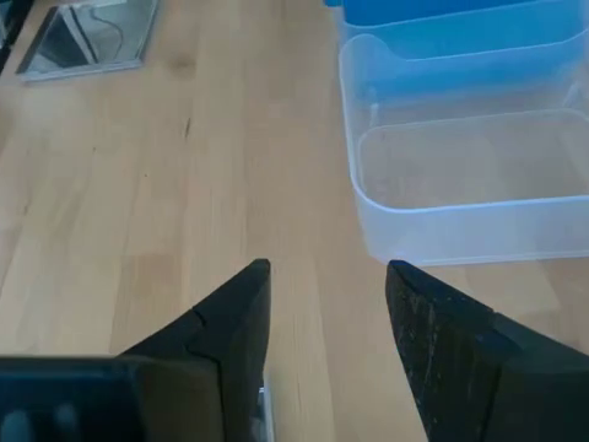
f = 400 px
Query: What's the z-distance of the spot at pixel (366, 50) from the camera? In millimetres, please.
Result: 280 millimetres
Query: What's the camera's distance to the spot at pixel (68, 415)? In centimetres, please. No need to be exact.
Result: 3 centimetres
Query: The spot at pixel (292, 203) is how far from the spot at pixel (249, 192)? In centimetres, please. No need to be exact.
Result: 4 centimetres
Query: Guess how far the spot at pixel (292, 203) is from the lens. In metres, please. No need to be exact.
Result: 0.30 metres
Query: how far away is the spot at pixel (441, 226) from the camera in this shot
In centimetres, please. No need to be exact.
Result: 21 centimetres
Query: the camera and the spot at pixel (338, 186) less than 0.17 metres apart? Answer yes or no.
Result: No
